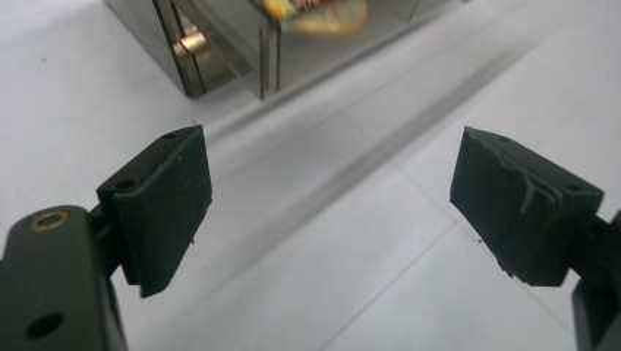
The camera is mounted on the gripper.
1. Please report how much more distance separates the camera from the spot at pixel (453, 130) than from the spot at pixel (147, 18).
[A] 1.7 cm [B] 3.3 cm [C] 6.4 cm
B
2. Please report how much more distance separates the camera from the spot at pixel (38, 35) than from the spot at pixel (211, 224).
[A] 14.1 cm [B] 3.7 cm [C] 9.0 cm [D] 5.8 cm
D
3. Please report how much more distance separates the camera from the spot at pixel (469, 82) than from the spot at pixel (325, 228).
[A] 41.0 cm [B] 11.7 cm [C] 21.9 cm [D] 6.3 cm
D
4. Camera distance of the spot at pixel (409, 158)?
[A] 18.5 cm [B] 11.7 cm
A
